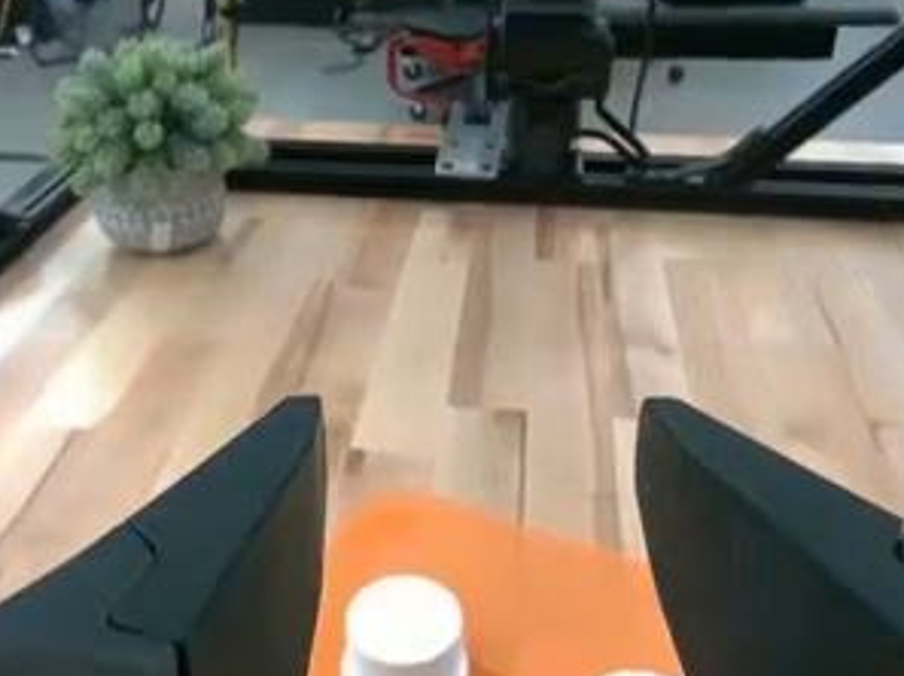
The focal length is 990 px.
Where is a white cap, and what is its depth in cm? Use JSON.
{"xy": [403, 613], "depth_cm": 29.7}
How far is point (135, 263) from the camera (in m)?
0.634
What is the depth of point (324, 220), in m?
0.693
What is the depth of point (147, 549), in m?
0.071
